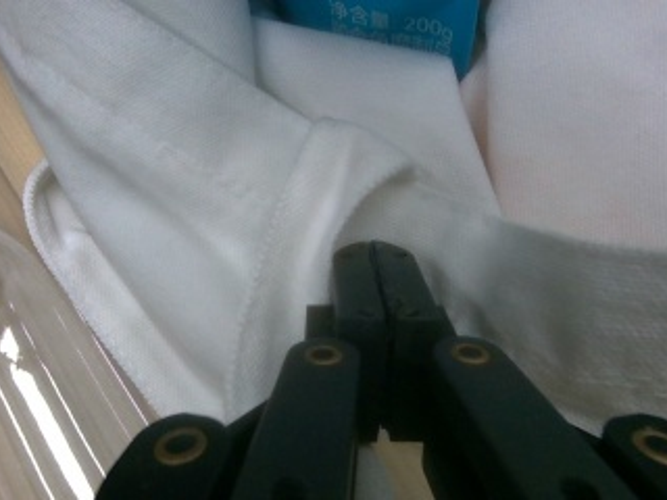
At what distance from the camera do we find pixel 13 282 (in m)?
0.143

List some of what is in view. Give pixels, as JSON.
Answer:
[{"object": "packet", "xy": [386, 21]}, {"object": "bag", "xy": [230, 188]}]

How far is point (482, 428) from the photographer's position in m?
0.056

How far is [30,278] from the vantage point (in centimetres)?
14.3

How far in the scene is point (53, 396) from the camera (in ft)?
0.427

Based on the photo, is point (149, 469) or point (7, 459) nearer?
point (149, 469)

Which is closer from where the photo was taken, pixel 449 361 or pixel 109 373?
pixel 449 361

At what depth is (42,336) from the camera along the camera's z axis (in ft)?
0.448

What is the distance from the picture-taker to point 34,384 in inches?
5.19

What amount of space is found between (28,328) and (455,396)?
0.441 ft

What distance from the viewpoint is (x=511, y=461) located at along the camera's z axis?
0.050 m

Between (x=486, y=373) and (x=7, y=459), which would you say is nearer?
(x=486, y=373)

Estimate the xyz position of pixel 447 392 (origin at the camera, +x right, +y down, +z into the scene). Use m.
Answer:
(0.017, 0.021, 0.066)

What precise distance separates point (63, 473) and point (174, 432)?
3.64 inches

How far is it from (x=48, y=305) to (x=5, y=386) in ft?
0.086

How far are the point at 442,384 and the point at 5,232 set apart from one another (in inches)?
6.04

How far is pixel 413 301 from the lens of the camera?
0.084m

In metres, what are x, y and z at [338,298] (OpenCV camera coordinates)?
(0.001, 0.009, 0.086)
